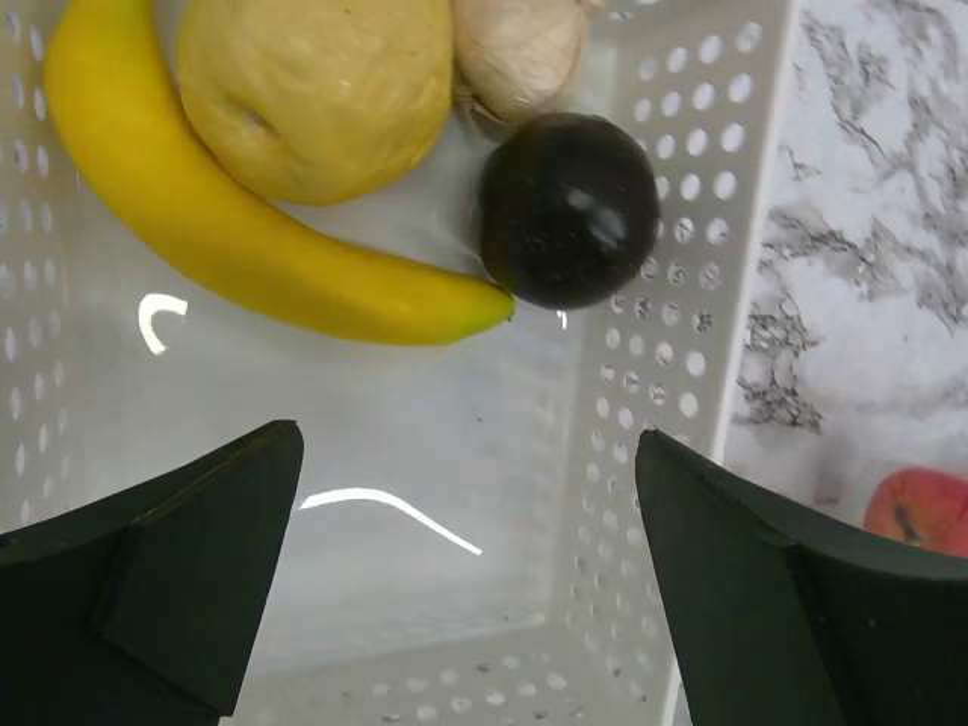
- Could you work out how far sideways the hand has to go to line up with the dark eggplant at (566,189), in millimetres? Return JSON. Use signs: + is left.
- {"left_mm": -30}
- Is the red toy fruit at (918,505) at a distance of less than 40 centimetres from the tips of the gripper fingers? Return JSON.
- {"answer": true}
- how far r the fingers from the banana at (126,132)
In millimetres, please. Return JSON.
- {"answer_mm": 118}
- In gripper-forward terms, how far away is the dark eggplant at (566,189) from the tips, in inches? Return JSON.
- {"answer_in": 3.0}
